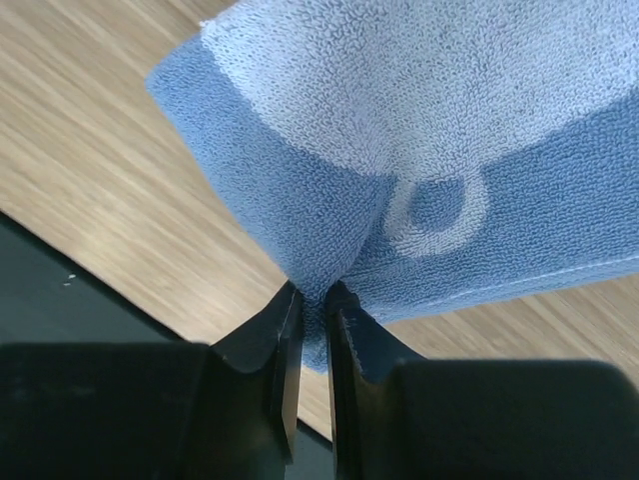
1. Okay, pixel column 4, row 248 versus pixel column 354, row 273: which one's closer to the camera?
pixel column 354, row 273
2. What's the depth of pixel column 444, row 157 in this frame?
about 133 millimetres
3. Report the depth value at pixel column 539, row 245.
about 135 millimetres
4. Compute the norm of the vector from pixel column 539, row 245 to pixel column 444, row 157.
about 45 millimetres
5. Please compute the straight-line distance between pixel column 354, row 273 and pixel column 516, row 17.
about 94 millimetres
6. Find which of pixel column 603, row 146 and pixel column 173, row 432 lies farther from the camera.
pixel column 603, row 146
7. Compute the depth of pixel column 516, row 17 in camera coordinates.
about 111 millimetres
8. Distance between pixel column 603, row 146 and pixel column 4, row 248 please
about 257 millimetres
